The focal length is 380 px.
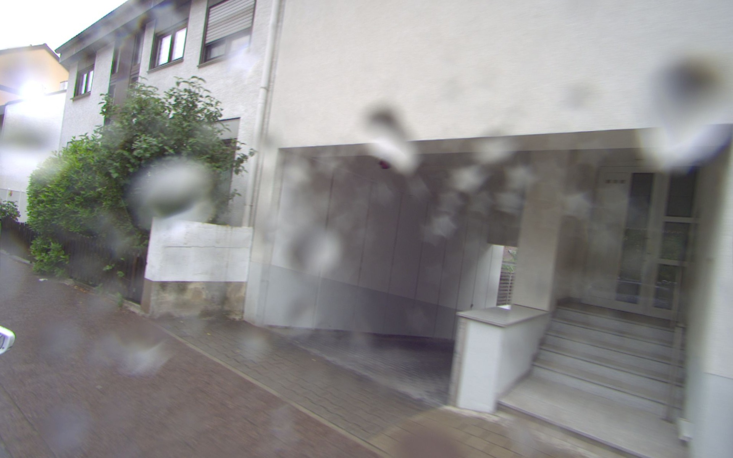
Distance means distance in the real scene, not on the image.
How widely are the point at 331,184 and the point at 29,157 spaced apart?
2020 centimetres

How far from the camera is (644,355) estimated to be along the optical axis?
4.62m

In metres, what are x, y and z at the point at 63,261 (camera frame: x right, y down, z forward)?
(-5.32, 0.37, 6.58)

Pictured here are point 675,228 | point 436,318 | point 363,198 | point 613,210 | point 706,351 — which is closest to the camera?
point 706,351

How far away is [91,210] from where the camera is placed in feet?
22.6

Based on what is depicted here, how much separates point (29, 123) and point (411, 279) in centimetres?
2104

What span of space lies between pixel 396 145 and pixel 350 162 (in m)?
2.56

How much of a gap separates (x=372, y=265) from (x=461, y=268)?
485 centimetres

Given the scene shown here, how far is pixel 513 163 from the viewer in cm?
749

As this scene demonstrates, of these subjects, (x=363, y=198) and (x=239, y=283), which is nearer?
(x=239, y=283)

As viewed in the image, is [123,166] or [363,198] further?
[363,198]

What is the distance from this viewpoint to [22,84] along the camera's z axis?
29.1m

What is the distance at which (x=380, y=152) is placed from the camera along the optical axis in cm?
533

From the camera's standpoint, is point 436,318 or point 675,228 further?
point 436,318

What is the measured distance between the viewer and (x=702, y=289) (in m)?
3.93

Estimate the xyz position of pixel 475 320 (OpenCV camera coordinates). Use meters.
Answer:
(3.93, 2.84, 13.77)

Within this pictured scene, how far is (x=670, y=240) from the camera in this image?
5.97 m

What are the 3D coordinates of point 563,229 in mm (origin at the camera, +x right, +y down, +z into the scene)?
(2813, -136, 5418)

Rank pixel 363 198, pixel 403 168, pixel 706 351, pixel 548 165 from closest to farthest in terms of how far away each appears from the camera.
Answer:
pixel 706 351
pixel 548 165
pixel 363 198
pixel 403 168

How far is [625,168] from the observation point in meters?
6.37

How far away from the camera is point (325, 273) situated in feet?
23.9

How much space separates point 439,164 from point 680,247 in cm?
454

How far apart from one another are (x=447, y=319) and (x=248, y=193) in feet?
25.5
